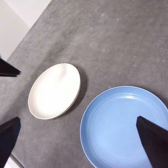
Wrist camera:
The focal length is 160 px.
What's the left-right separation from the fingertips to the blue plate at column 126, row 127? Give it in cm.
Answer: right 10.8 cm
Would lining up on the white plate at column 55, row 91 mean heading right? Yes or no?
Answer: no
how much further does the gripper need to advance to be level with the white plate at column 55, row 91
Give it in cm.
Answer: 37.8 cm
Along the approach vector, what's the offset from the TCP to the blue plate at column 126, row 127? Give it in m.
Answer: 0.192 m
